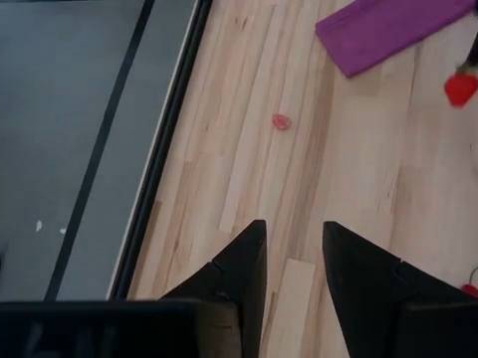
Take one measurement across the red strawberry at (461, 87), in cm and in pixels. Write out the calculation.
Actual size ≈ 3.2 cm
Edge pixels: (451, 77), (470, 96)
Size in pixels = √((470 - 451)² + (96 - 77)²) = 27 px
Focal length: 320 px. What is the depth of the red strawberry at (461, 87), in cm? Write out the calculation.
Depth = focal length · actual size / size in pixels = 320 · 3.2 / 27 = 37.9 cm
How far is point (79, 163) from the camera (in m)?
1.722
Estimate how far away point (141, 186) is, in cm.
55.6
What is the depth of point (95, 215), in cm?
160.7
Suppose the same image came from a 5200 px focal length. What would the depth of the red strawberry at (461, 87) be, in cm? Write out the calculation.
Depth = focal length · actual size / size in pixels = 5200 · 3.2 / 27 = 616.3 cm
